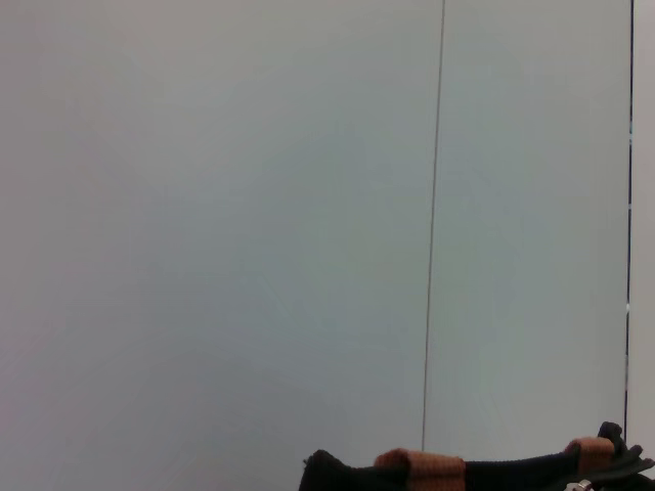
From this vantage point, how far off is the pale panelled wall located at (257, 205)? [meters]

around 0.507 meters

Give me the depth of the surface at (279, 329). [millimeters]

around 523 millimeters

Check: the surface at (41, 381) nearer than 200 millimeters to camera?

no

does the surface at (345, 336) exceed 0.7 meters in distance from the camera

no

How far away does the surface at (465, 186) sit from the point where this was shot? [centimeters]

around 64.4 centimeters

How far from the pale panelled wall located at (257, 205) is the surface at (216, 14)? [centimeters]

around 15.1 centimeters

